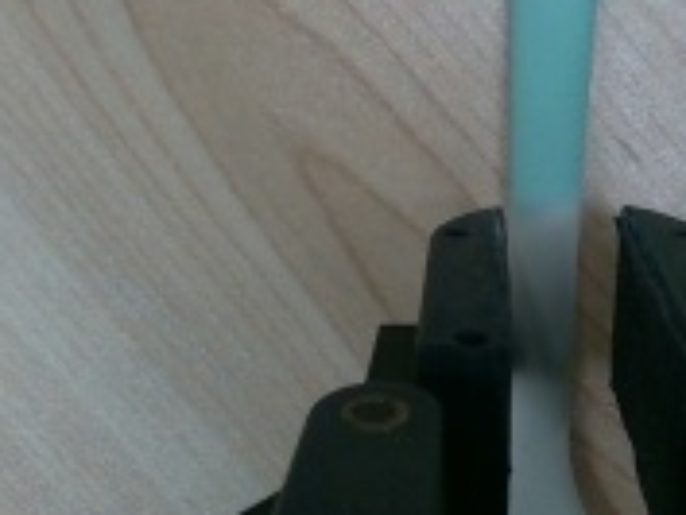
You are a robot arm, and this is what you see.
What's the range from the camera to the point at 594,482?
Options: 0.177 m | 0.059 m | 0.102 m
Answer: 0.102 m
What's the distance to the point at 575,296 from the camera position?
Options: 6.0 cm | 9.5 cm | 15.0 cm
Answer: 9.5 cm
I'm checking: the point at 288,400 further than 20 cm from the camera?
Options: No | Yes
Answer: No
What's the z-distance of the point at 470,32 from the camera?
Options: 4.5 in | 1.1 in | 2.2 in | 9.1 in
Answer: 4.5 in
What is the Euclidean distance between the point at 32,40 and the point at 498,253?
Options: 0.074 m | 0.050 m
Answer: 0.074 m
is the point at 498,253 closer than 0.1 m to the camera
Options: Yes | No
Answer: Yes
